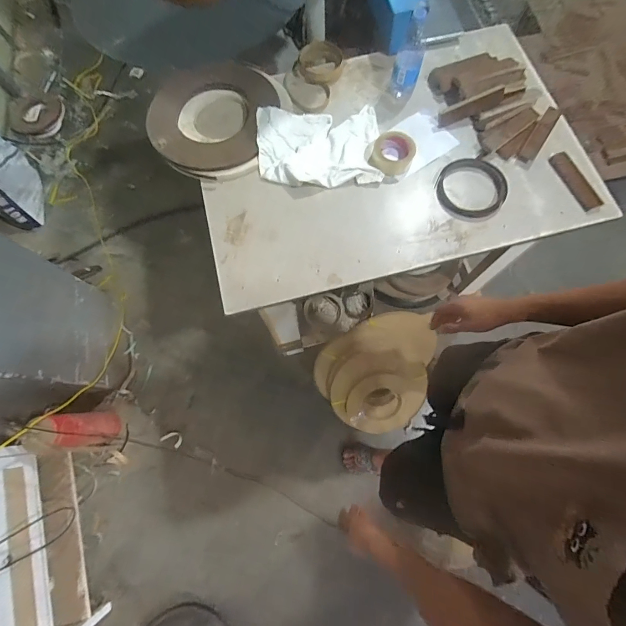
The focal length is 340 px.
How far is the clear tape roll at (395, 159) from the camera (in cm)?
90.1
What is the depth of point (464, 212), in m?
0.879
